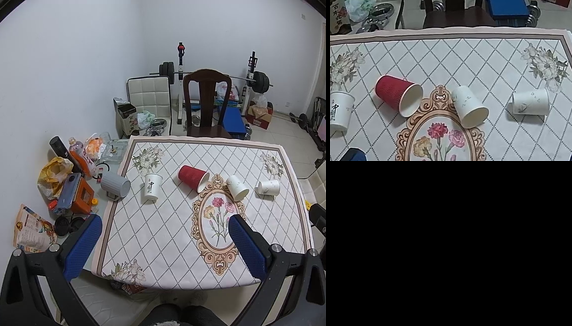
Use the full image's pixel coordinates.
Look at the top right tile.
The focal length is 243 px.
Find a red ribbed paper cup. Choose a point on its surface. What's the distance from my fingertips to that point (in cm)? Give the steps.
Where the fingertips would meet: at (469, 148), depth ≈ 12.9 cm
Red ribbed paper cup: at (398, 94), depth ≈ 56.6 cm
Ahead = object depth − fingertip depth = 56.6 − 12.9 = 43.7 cm
Right of the fingertips ≈ -16.9 cm
Down from the fingertips ≈ -0.6 cm
Straight-line distance = √(ahead² + right² + down²) = √(43.7² + (-16.9)² + (-0.6)²) = 46.9 cm
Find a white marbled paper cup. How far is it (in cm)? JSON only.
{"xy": [468, 106], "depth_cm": 56.6}
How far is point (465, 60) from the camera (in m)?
0.738
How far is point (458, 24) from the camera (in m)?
1.386
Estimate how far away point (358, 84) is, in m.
0.675
